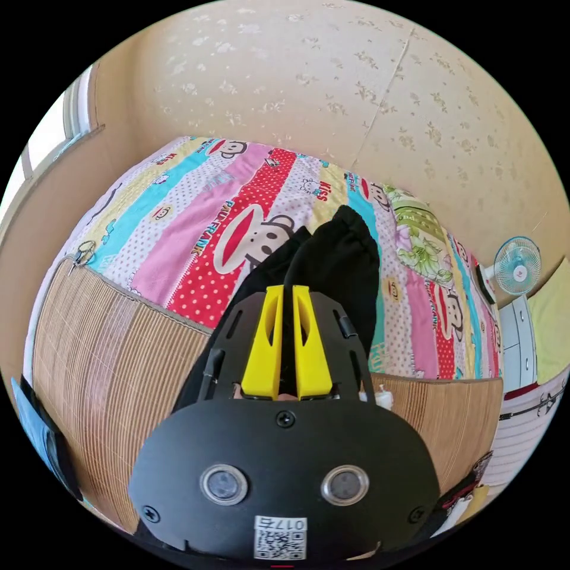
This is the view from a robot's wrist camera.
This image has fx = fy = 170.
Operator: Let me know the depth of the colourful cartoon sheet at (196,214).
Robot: About 443 mm from the camera.
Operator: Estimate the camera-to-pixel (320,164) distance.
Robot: That's 697 mm.
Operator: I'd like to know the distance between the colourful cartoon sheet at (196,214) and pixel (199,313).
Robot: About 319 mm, straight-line.
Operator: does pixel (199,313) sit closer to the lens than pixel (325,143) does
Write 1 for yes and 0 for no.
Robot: 1
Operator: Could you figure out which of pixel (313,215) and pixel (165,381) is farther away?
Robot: Pixel (313,215) is the farther one.
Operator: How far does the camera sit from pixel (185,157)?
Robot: About 587 mm from the camera.
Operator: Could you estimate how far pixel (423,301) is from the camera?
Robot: Estimated at 470 mm.
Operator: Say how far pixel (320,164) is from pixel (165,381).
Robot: Close to 1023 mm.
